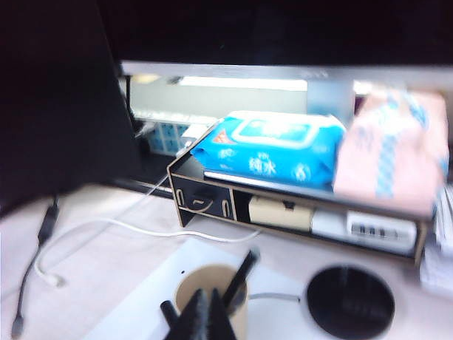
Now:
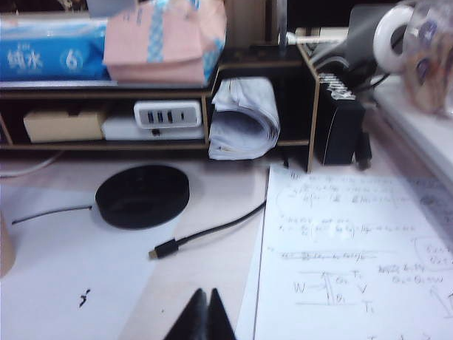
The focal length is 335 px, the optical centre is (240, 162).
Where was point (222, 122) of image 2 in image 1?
[437, 249]
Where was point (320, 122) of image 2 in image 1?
out of view
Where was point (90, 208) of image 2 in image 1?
[298, 301]
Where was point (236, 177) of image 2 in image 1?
[440, 301]
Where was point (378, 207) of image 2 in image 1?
out of view
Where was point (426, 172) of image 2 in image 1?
out of view
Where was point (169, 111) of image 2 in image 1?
[382, 228]
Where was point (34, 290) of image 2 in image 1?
out of view
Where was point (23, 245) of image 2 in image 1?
[250, 329]
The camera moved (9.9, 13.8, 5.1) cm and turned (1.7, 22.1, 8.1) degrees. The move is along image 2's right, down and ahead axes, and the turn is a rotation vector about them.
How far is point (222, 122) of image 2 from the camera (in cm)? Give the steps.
In image 1: (437, 249)
Lens distortion: small
Without the rotation = (437, 249) rotated by (-1.7, -22.1, -8.1) degrees = (299, 231)
Disparity in y = 231 - 122 = 109 px
Pixels from centre = 231 - 162 = 69 px
Depth = (focal length × move down - pixels from centre × move ahead) / disparity = (335 × 13.8 - 69 × 5.1) / 109 = (4623 - 351.9) / 109 = 4271.1 / 109 = 39.2 cm
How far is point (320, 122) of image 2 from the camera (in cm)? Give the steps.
In image 1: out of view, so can't triangulate
Depth by eye ≈ 45.0 cm
